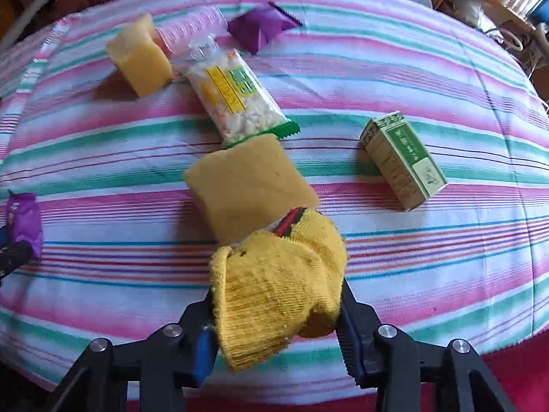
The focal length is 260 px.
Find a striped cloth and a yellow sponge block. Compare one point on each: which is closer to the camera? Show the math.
Striped cloth: pixel (426, 58), depth ≈ 23.7 cm
Yellow sponge block: pixel (247, 188), depth ≈ 14.6 cm
Depths: 14.6 < 23.7
Closer to the camera: yellow sponge block
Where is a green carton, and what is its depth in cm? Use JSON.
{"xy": [403, 160], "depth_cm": 16.3}
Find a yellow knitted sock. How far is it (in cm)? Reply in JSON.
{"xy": [280, 276], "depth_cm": 8.6}
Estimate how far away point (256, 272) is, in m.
0.09
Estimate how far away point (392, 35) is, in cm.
24.2
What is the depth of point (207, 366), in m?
0.07
